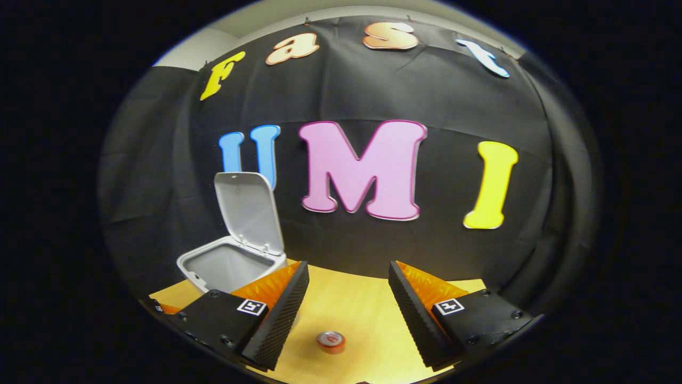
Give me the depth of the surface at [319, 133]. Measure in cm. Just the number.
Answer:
44.4
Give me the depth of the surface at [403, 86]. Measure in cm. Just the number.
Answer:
35.5
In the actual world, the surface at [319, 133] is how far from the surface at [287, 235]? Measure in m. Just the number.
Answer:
0.419
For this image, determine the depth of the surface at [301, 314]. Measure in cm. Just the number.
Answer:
38.7
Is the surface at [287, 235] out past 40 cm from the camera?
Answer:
yes
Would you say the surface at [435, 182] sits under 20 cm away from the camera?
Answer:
no
